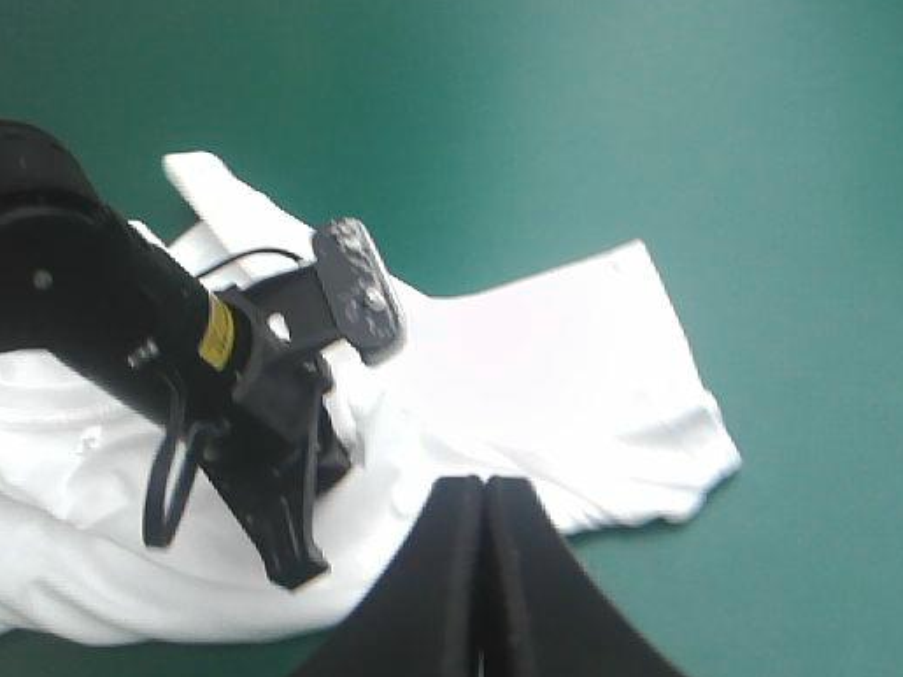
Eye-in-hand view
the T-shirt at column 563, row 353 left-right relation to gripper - Right
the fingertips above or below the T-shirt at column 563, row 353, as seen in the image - Below
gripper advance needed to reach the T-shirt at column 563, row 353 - 36.7 centimeters
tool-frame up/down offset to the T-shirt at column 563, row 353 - 13.2 centimeters down
